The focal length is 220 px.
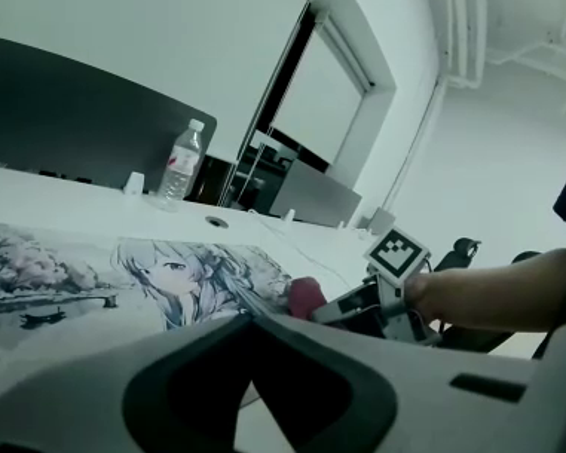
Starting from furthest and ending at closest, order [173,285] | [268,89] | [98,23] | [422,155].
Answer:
[422,155]
[268,89]
[98,23]
[173,285]

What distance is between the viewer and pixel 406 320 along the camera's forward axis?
27.0cm

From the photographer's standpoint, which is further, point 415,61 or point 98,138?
point 415,61

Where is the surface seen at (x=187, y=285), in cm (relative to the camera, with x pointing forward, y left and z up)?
(30.6, 13.7, -8.9)

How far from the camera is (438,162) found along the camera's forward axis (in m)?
2.203

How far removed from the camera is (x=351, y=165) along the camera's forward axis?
1480 mm

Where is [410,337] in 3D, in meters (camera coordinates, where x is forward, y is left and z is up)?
(0.259, -0.164, -0.142)

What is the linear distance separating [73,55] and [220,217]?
60.3 cm

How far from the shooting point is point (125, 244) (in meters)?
0.306

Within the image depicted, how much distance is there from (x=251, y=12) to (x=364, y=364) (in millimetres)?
955

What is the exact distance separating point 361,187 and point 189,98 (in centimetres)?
130.7

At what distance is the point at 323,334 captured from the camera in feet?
0.290

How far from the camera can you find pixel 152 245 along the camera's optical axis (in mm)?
343

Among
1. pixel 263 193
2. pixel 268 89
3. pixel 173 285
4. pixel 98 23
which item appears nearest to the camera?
pixel 173 285

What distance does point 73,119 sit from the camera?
298 millimetres

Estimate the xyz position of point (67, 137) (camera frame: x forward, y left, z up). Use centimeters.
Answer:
(30.6, 42.6, 17.4)

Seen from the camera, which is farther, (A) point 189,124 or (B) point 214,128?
(B) point 214,128

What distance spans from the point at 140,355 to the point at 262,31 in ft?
3.168

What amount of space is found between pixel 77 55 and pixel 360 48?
1.319 metres

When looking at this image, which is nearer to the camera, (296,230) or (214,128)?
(214,128)

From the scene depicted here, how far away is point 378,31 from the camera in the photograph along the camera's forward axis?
0.891 metres

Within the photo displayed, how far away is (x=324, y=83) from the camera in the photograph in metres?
1.096

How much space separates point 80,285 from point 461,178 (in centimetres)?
290.6
